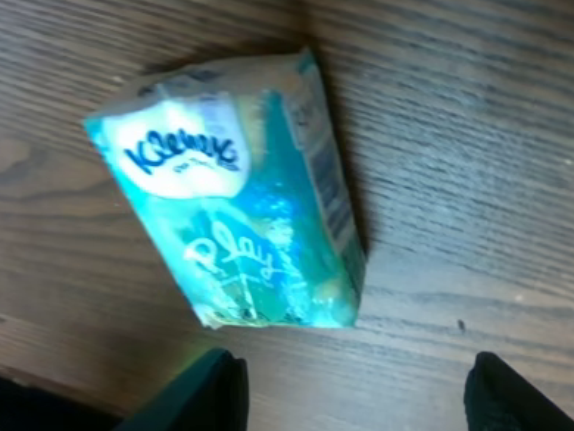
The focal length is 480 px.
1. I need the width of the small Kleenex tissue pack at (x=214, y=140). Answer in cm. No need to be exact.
5
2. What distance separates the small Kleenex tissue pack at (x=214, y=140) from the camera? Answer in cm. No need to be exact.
10
